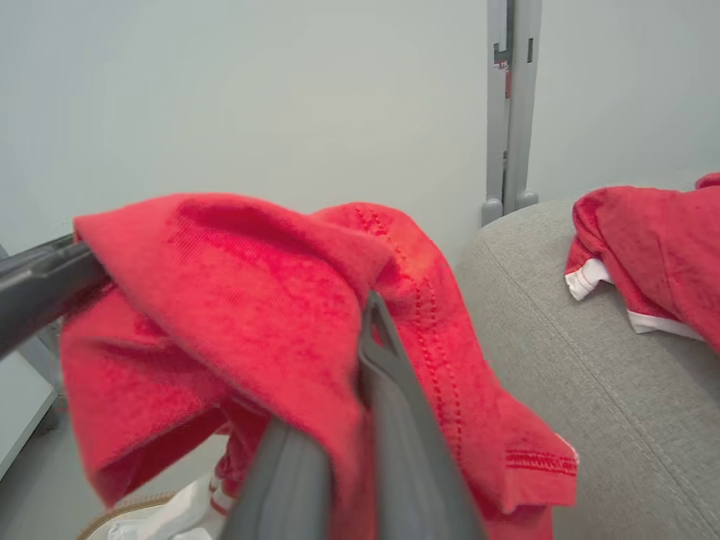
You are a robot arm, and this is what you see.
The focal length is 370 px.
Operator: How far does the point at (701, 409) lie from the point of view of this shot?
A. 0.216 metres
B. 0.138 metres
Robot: A
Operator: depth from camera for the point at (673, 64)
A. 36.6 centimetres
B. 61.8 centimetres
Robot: B
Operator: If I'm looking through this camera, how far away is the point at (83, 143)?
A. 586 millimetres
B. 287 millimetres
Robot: A
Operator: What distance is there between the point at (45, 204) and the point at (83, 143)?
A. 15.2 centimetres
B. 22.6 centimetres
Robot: A
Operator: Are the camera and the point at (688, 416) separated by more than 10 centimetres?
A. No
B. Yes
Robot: B
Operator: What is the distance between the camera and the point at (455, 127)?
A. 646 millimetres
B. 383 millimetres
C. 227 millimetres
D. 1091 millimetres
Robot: A
